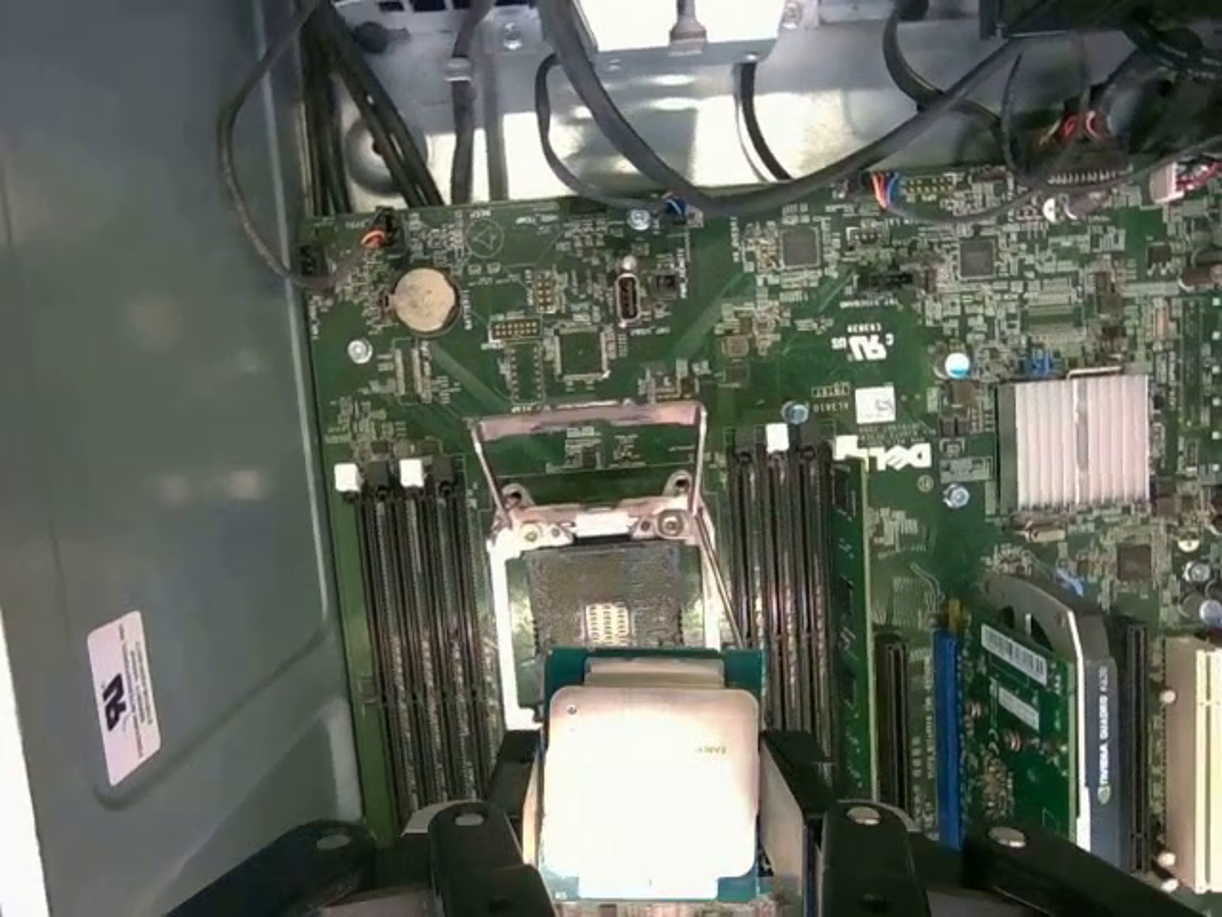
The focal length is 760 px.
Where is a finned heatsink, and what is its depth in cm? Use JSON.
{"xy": [1075, 434], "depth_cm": 24.8}
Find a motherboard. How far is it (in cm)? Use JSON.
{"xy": [881, 449], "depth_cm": 25.7}
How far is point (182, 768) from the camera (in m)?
0.167
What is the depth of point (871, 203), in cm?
24.9
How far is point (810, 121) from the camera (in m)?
0.258
